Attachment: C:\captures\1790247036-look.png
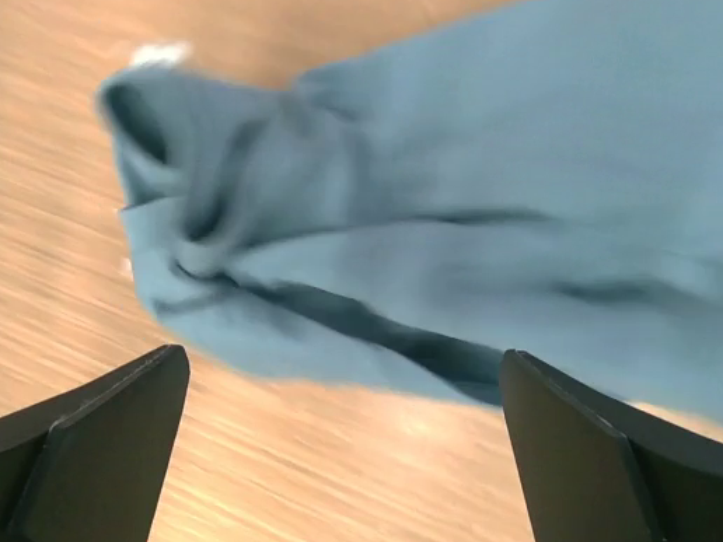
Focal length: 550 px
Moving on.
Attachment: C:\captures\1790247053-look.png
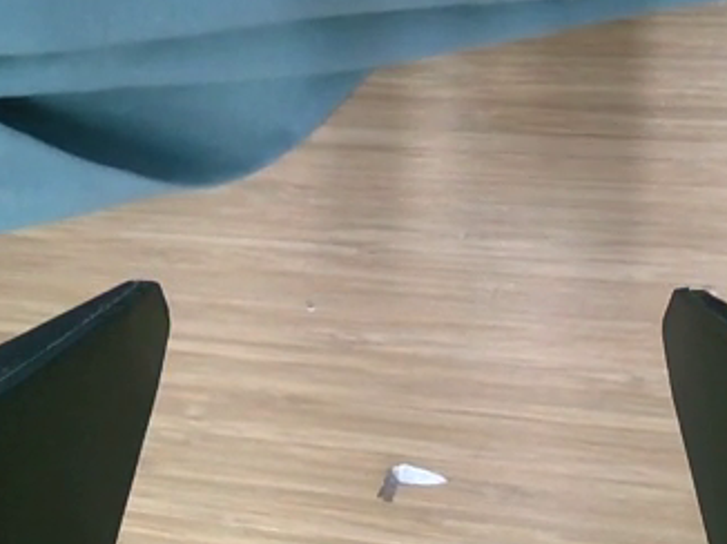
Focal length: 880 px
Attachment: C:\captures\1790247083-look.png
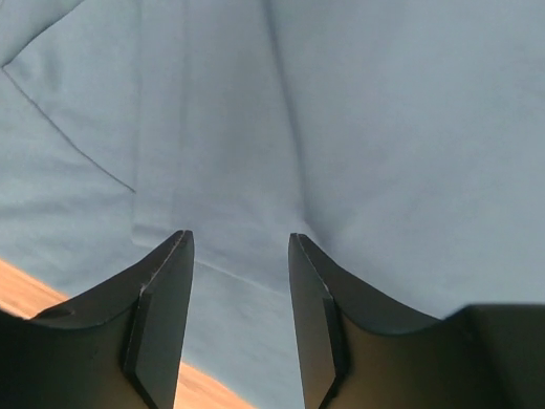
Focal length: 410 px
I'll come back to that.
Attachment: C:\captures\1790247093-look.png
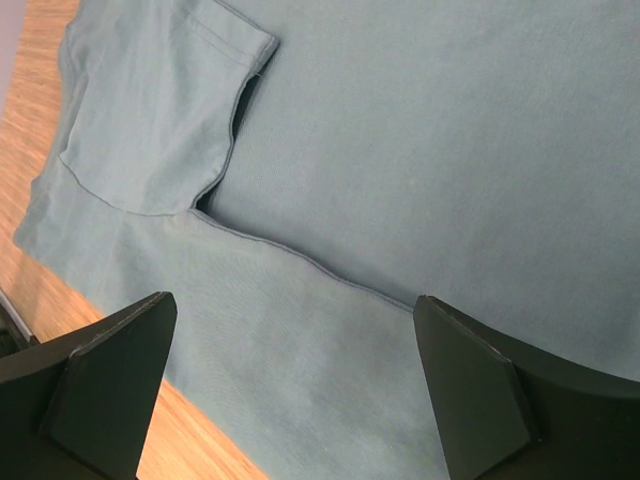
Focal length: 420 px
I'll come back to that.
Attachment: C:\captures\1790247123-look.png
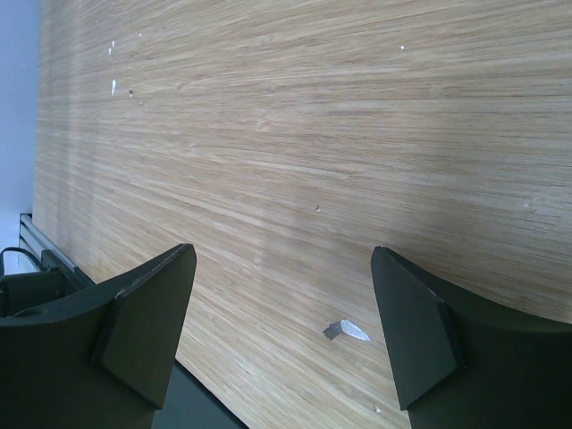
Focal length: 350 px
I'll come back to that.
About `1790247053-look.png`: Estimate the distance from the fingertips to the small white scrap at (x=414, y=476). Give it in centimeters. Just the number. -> 13.5
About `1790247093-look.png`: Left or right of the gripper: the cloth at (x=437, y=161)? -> right
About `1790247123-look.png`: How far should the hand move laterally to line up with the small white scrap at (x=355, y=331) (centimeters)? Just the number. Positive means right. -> +3.5
